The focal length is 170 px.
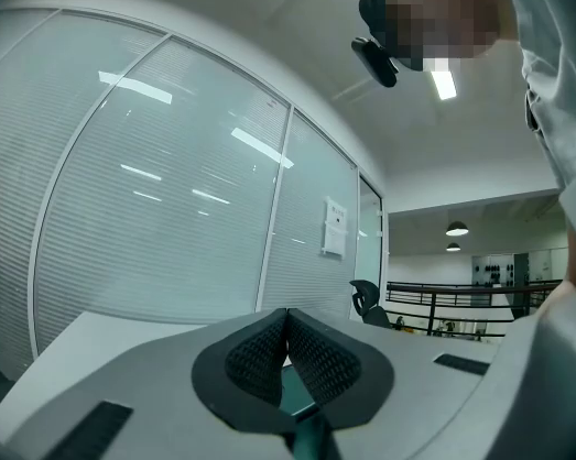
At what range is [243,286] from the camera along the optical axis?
0.902 meters

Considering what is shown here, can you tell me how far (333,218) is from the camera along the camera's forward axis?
5.032 ft

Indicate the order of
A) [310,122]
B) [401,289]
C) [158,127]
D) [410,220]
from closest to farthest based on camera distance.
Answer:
[158,127], [310,122], [401,289], [410,220]

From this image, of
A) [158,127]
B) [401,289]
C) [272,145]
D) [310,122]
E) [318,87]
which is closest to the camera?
[158,127]

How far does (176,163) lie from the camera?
72.5 centimetres

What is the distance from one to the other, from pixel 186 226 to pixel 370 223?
2272 mm

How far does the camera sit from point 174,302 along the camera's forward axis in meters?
0.662

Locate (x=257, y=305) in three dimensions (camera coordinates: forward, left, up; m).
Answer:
(0.920, 0.181, -0.446)

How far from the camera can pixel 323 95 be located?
5.750 feet

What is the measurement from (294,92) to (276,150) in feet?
2.713

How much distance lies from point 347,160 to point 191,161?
1.760m

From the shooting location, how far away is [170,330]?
54.6 cm

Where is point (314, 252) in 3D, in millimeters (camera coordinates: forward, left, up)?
(1313, -212, -181)

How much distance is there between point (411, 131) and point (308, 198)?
9.444ft

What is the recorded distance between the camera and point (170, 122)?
698mm

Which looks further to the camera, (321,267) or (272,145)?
(321,267)

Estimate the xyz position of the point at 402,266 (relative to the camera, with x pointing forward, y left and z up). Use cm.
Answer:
(495.3, -389.6, -125.4)

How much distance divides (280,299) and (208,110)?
51.33 inches

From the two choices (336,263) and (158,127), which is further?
(336,263)

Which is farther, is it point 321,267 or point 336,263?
point 336,263

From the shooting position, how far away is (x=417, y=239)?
478.3 cm

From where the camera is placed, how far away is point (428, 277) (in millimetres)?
4286

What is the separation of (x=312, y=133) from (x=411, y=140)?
8.403 feet
